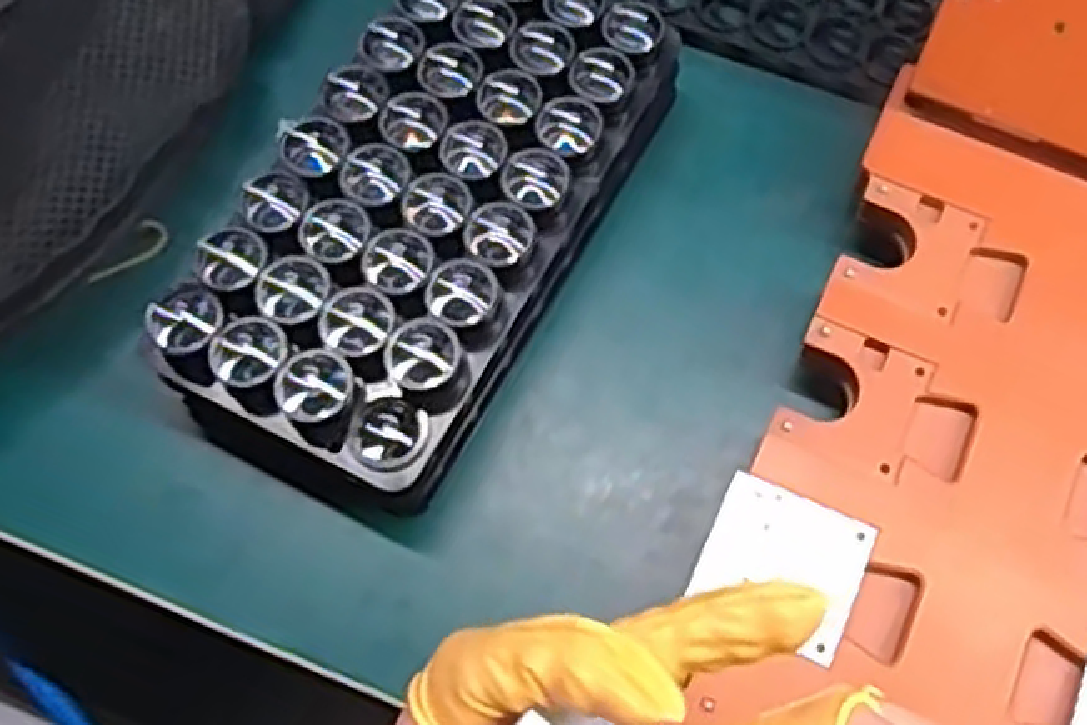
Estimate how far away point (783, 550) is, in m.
0.341
